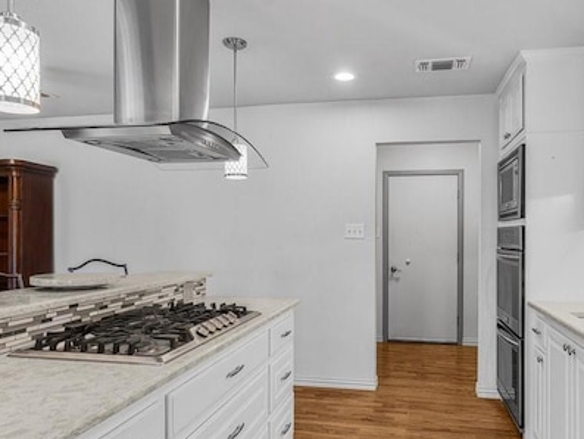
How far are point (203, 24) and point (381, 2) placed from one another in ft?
2.89

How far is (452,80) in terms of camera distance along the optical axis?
11.2ft

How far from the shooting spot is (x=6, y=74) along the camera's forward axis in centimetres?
139

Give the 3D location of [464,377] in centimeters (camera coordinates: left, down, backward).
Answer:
(-156, 143, -402)

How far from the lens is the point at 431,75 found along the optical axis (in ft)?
10.9

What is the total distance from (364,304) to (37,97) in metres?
2.99

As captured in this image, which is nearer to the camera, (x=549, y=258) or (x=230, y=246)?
(x=549, y=258)

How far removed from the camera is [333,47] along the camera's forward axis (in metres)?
2.91

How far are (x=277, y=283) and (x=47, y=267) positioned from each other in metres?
2.24

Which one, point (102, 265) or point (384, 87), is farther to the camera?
point (102, 265)

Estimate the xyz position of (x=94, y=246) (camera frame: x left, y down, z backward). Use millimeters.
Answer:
(1857, 268, -4607)

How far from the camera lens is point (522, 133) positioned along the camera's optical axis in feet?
9.41

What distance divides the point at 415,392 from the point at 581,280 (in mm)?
1655

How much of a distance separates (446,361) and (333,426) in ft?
6.32

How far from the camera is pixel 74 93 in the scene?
160 inches

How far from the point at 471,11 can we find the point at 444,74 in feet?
3.04

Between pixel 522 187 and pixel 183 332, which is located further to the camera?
pixel 522 187

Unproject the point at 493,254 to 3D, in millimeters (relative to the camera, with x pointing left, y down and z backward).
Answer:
(-1621, 277, -3588)

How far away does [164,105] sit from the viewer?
2000 mm

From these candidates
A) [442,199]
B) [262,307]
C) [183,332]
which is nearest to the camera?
[183,332]

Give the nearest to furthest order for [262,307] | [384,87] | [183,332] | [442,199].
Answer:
[183,332] → [262,307] → [384,87] → [442,199]

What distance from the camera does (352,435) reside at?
9.66 ft

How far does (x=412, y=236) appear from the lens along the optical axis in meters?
5.32
